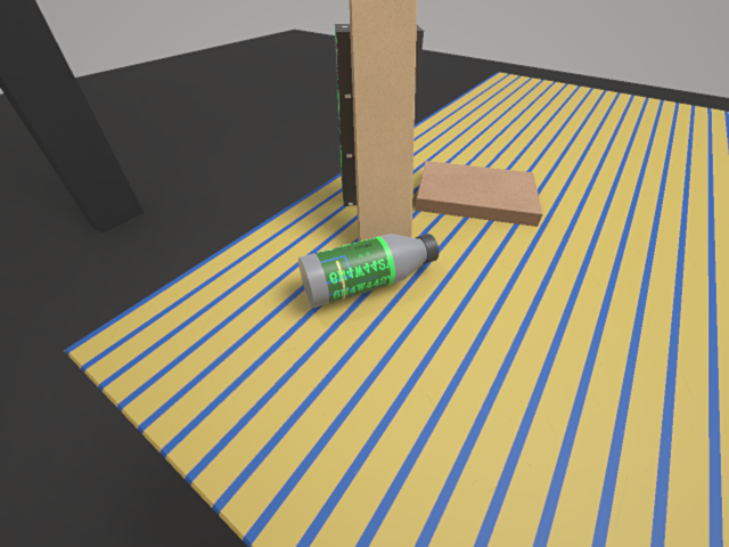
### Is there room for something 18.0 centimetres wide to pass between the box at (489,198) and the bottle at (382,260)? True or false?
false

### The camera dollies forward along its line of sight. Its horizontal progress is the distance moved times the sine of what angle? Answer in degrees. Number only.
46

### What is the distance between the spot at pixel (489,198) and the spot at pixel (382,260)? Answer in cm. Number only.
20.7

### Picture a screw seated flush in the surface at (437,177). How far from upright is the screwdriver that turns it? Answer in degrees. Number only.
0

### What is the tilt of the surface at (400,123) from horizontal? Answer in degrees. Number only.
69

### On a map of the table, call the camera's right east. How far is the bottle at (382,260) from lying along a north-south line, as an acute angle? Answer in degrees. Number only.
67

